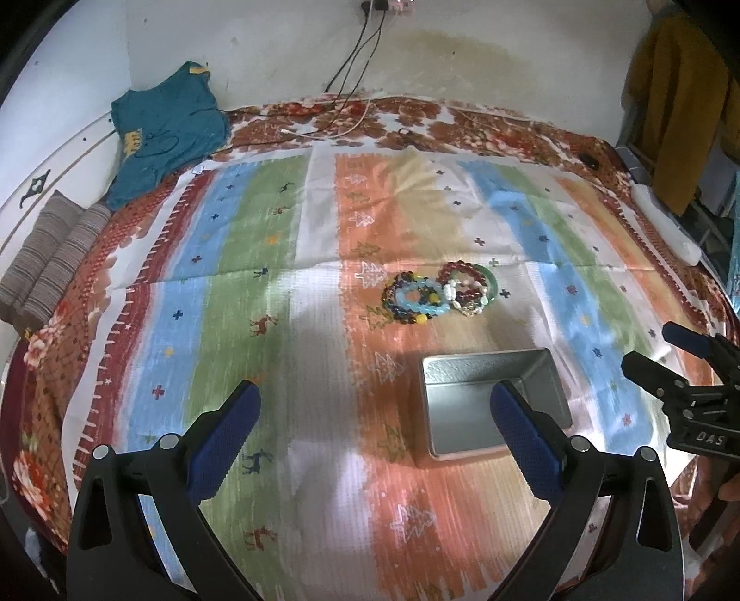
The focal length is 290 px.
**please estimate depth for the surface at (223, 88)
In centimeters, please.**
68.6 centimetres

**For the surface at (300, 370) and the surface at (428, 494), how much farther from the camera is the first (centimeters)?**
6.9 centimetres

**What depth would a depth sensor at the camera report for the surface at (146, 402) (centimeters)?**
23.6 centimetres

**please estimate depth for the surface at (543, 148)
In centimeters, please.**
75.3 centimetres

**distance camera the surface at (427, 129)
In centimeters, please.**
72.9 centimetres

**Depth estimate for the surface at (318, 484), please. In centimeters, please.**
21.3 centimetres

